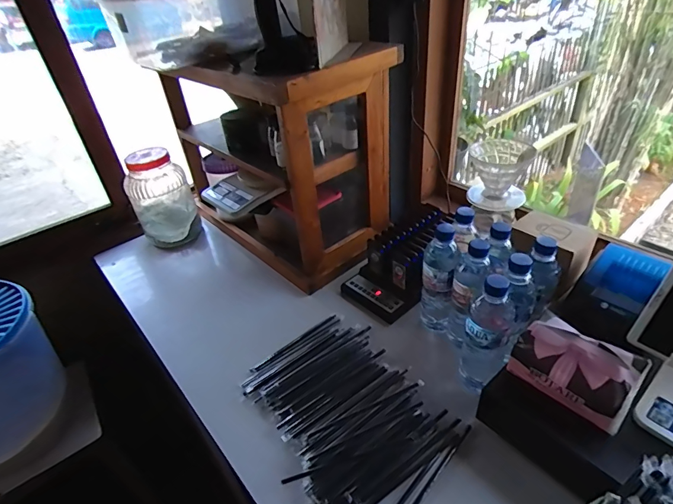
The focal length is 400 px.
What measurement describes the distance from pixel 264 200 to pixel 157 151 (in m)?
0.297

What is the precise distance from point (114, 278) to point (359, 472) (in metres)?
0.773

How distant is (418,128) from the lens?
0.966 meters

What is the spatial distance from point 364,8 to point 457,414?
2.584 feet

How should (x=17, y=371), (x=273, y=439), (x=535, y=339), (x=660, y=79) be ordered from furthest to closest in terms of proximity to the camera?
(x=660, y=79) > (x=17, y=371) > (x=273, y=439) > (x=535, y=339)

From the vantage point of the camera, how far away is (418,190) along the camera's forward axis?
1064 millimetres

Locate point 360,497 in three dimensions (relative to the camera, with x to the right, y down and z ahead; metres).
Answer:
(0.033, 0.335, 0.543)

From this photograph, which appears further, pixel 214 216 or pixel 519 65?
pixel 519 65

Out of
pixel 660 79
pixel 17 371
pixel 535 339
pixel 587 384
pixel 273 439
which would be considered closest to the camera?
pixel 587 384

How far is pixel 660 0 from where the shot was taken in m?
2.047

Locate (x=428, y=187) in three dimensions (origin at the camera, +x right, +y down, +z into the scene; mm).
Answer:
(243, -172, 1062)

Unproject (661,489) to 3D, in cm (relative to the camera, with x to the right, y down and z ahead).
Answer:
(28.9, 21.2, 35.6)

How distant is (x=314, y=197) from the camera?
80.5cm

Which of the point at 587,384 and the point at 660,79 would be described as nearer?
the point at 587,384

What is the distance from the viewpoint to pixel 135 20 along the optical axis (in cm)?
74.7

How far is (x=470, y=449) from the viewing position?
0.594 metres

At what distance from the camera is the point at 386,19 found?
803mm

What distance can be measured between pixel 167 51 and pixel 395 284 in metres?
0.689

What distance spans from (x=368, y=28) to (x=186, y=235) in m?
0.693

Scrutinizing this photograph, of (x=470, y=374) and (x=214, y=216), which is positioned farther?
(x=214, y=216)

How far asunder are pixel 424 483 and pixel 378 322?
12.20 inches

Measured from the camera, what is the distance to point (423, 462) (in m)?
0.580

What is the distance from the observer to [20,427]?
100.9cm
